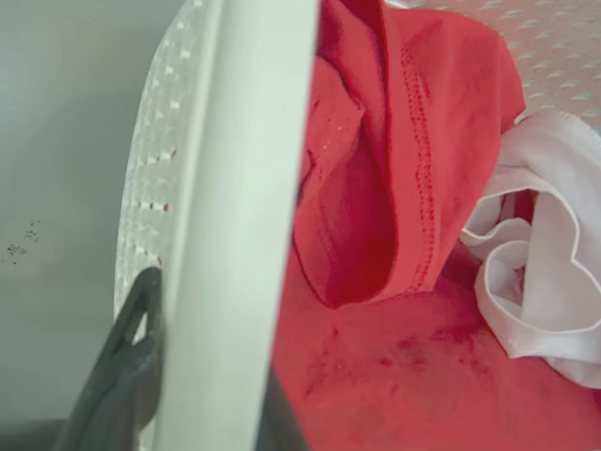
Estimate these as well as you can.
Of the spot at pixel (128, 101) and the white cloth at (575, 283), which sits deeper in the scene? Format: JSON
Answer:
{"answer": "spot at pixel (128, 101)"}
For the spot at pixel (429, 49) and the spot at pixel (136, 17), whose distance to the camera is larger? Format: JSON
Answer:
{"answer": "spot at pixel (136, 17)"}
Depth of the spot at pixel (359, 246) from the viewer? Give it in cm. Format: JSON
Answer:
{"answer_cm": 18.5}
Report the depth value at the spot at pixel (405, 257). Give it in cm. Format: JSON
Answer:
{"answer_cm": 18.2}
